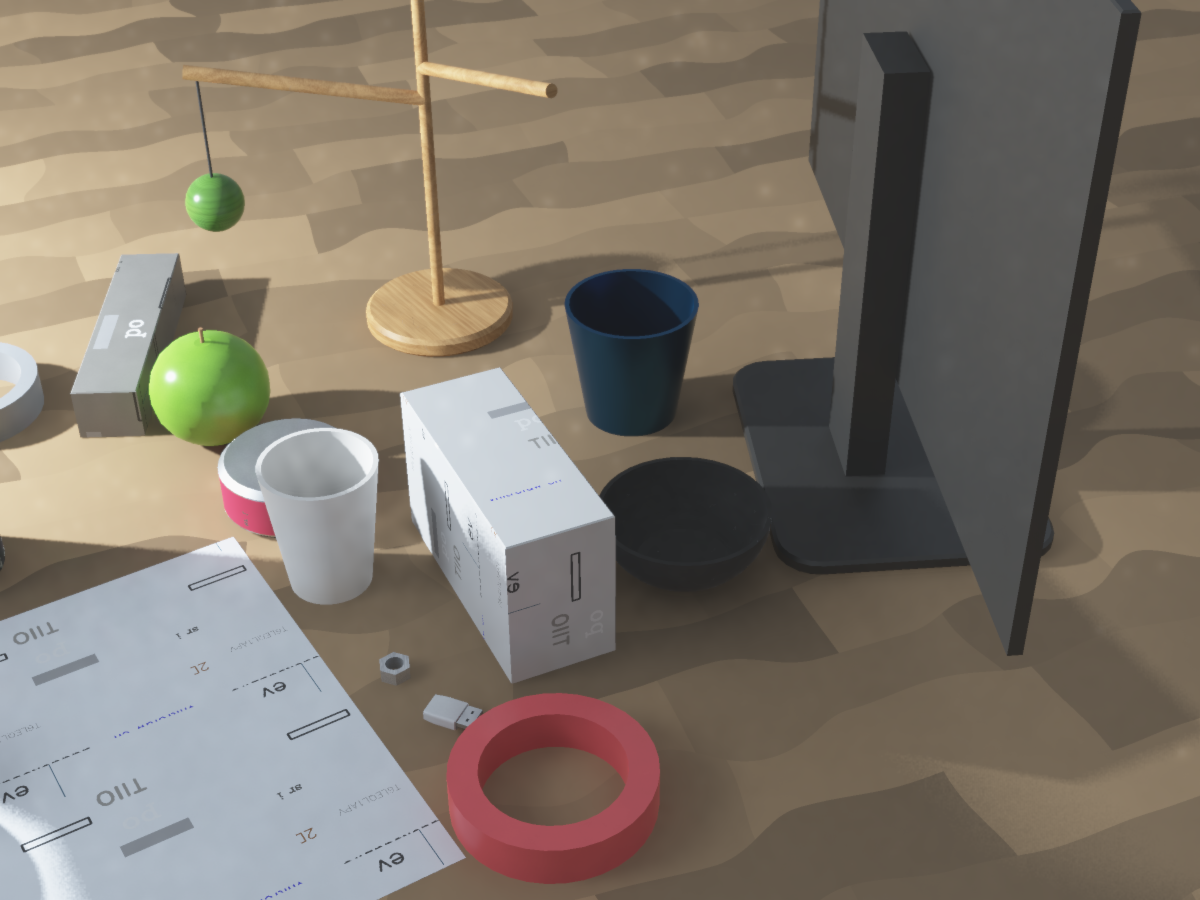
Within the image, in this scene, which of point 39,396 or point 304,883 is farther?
point 39,396

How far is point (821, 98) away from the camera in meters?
1.229

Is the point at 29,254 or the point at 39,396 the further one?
the point at 29,254

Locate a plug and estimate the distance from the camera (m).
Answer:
(450, 712), 0.928 m

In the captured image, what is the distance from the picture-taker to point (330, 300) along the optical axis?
1285mm

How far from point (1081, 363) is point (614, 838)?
55.3 cm

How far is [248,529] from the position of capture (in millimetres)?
1058

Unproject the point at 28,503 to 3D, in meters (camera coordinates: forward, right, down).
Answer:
(1.090, -0.358, 0.034)

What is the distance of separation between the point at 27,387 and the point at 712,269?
502mm

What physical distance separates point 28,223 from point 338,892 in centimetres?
74.6

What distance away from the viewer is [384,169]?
4.770 feet

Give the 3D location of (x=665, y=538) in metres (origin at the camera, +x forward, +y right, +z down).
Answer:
(1.051, 0.040, 0.053)

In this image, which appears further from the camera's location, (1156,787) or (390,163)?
(390,163)

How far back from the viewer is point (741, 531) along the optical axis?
40.96 inches

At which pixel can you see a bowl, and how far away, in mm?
(687, 522), 1059 mm

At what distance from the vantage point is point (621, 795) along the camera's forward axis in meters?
0.858

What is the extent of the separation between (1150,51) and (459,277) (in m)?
0.758

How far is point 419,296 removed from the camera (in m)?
1.261

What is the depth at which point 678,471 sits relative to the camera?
3.467 feet
